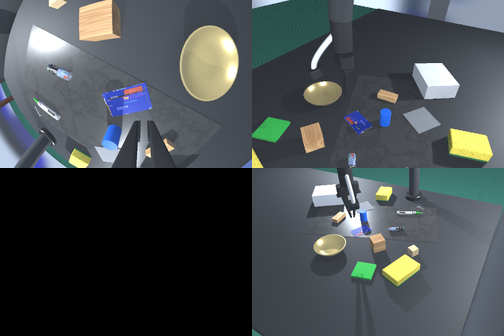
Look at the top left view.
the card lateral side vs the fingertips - left
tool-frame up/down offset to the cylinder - 9 cm down
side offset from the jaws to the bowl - 12 cm right
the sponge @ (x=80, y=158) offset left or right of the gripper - 20 cm left
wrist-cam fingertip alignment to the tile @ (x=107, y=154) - 10 cm left / 21 cm down
